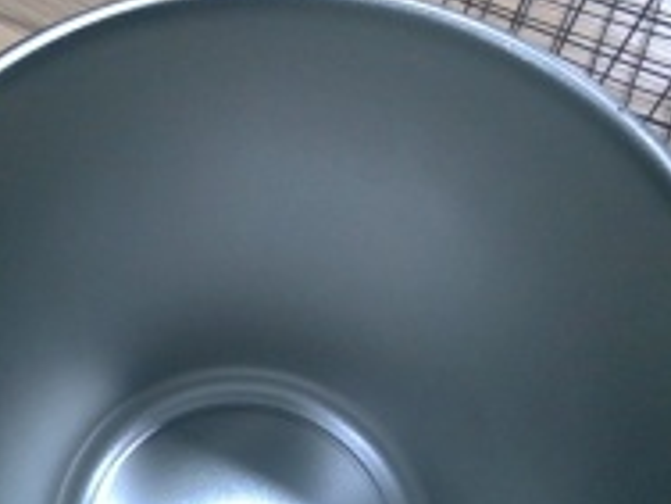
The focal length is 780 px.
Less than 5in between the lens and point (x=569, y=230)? yep
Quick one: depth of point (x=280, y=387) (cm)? 11.9cm or so.
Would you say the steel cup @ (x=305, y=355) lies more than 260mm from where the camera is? nope
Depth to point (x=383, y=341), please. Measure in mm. 108mm.
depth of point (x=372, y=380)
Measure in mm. Point (x=372, y=380) sits about 113mm away.
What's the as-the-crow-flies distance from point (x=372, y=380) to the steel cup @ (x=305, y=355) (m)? The distance is about 0.010m.
